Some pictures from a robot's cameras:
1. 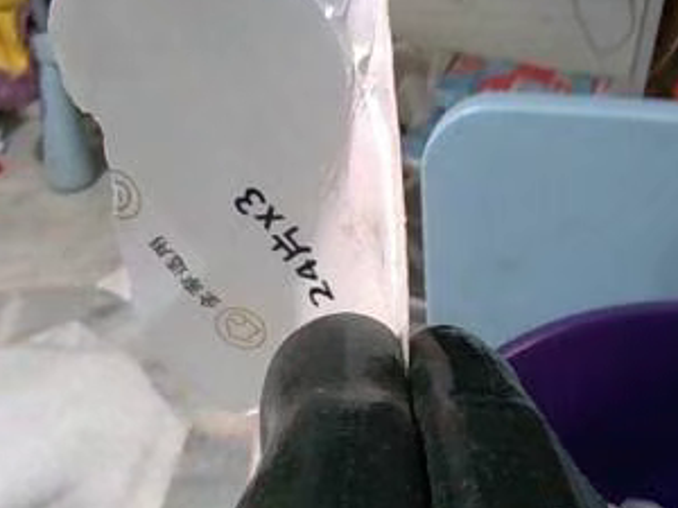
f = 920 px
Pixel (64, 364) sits 123.6 centimeters from the camera.
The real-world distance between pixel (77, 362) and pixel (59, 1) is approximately 115.9 centimeters.
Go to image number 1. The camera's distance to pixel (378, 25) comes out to 13.6 centimeters.
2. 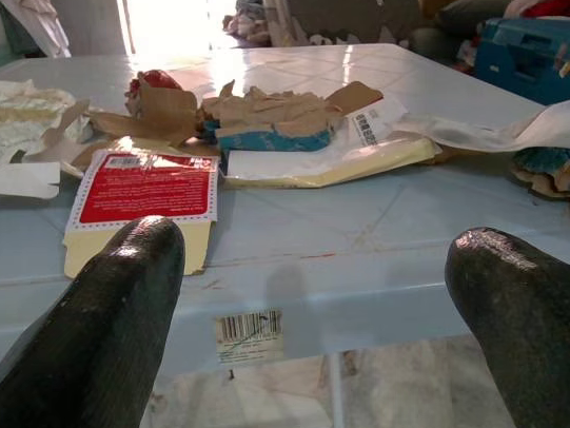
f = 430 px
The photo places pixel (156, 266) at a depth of 8.2 centimeters.
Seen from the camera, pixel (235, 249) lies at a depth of 24.6 centimeters.
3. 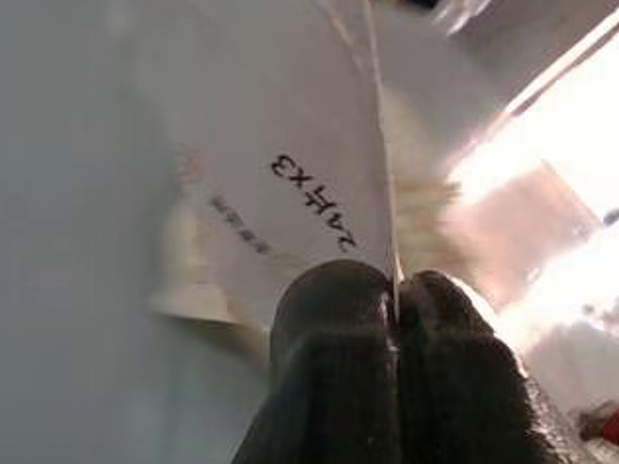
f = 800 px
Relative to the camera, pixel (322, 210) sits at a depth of 13.7 centimeters.
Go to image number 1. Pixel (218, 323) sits 14.7 centimeters from the camera.
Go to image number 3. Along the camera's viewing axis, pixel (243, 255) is 15.5 centimeters out.
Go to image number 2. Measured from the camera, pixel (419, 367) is 107.3 centimeters away.
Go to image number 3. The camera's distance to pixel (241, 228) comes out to 15.3 centimeters.
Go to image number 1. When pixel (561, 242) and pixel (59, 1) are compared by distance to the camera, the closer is pixel (59, 1).
